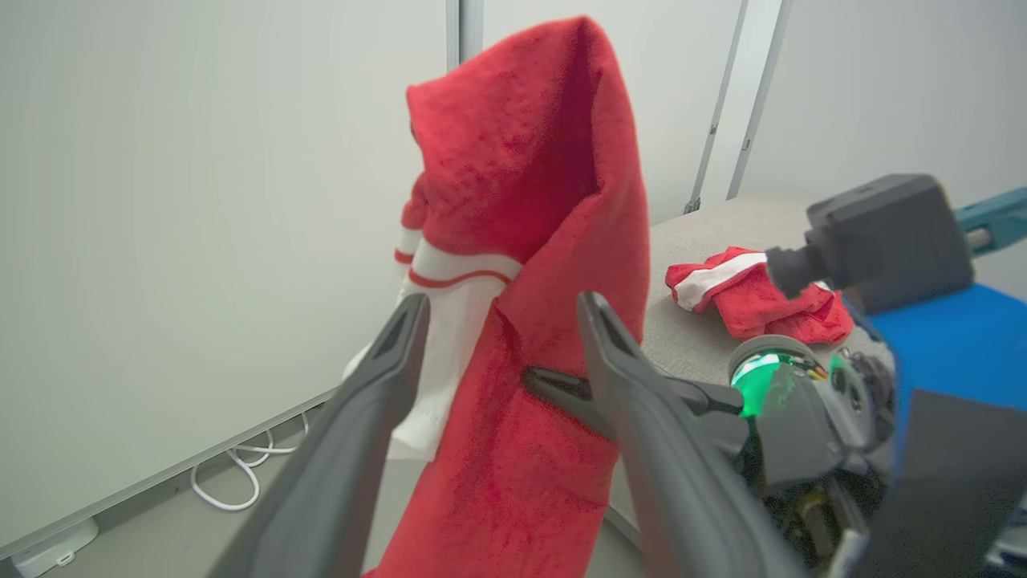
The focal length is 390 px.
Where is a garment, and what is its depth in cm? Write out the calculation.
Pixel: (725, 282)
Opposite edges: (691, 264), (839, 343)
Size in pixels = sqrt((839 - 691)^2 + (343 - 264)^2) = 168 px
Real size: about 18.1 cm
Distance from the camera = focal length * real size / size in pixels = 390 * 18.1 / 168 = 42.0 cm
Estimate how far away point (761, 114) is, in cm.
126.4
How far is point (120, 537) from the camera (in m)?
0.550
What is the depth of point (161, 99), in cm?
43.4
